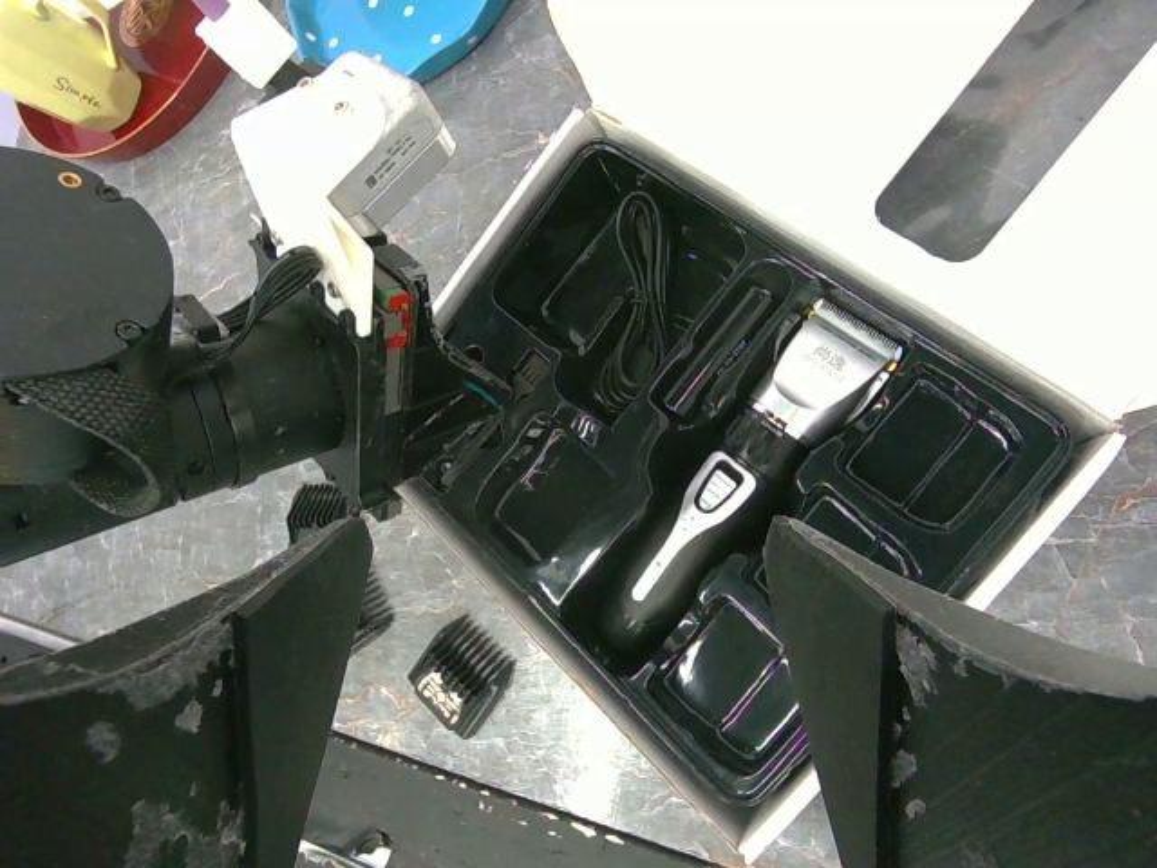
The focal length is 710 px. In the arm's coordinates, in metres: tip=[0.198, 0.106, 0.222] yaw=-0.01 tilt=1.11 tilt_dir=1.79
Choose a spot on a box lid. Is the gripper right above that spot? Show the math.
Box lid: at (801, 103)
Going straight down, the gripper lands at: (734, 553)
Error right in the image ≈ 0.042 m
Error up in the image ≈ 0.188 m
Image right, in the arm's axes = (cos(yaw), sin(yaw)) = (cos(-0.01), sin(-0.01)) = (1.000, -0.010)
Image up, in the arm's axes = (-sin(yaw), cos(yaw)) = (0.010, 1.000)
Move = error right · image right + error up · image up = 0.042 · (1.000, -0.010) + 0.188 · (0.010, 1.000) = (0.044, 0.188) m
Goal = tip + move = (0.198, 0.106) + (0.044, 0.188) = (0.242, 0.294) m
Length of the move = √(0.044² + 0.188²) = 0.193 m
Lined up (within 0.02 m)? 0.193 ≥ 0.02, so no
